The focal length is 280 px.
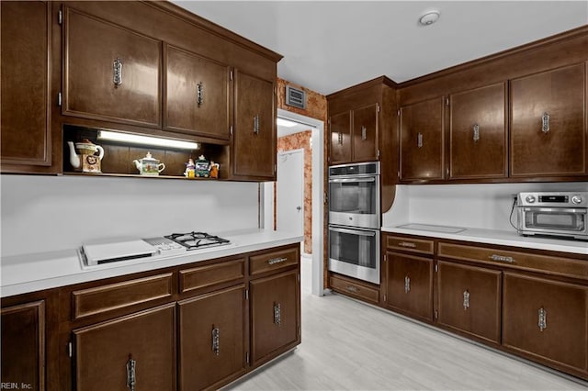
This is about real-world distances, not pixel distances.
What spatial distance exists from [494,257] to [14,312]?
3073 mm

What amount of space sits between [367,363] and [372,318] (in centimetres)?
85

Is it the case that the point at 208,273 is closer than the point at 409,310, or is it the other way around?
the point at 208,273

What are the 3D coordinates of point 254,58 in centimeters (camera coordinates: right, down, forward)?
(-33, -115, 231)

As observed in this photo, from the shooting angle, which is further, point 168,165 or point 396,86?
point 396,86

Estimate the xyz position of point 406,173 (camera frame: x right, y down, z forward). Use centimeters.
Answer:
(130, -25, 319)

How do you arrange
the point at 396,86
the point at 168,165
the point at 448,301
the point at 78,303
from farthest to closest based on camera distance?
the point at 396,86, the point at 448,301, the point at 168,165, the point at 78,303

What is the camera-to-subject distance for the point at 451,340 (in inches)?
99.7

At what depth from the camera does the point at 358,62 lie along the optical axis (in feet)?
8.86

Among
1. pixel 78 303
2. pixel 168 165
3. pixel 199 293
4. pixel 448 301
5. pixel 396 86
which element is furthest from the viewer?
pixel 396 86

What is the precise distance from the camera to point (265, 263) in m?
2.04

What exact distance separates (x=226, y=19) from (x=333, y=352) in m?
2.75

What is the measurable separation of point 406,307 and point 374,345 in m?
0.68

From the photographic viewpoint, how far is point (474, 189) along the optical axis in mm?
2988

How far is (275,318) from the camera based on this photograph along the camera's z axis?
212 cm

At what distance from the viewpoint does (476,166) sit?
8.78 ft

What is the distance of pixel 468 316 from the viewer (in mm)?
2475

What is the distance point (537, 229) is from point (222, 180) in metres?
2.64

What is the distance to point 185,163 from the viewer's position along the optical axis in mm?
2258

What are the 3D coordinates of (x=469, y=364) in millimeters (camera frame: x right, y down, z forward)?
(1373, 1330, 2172)

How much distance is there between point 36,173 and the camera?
4.61 ft

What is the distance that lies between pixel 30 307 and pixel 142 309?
458 millimetres

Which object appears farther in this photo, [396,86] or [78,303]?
[396,86]
